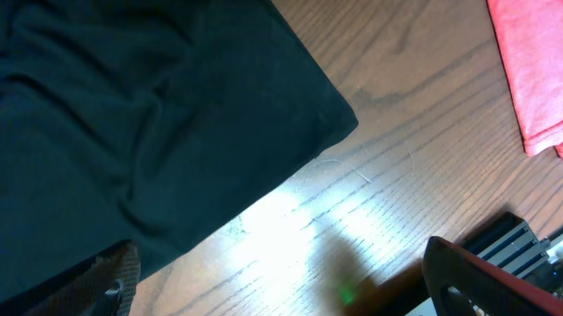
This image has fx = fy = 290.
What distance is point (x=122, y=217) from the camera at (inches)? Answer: 10.4 inches.
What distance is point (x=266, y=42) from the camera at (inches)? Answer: 9.3 inches.
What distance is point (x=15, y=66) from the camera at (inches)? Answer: 8.8 inches.
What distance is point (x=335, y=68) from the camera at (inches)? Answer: 9.8 inches.
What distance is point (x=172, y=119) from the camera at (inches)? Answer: 9.7 inches.
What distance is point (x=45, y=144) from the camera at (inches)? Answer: 9.5 inches.
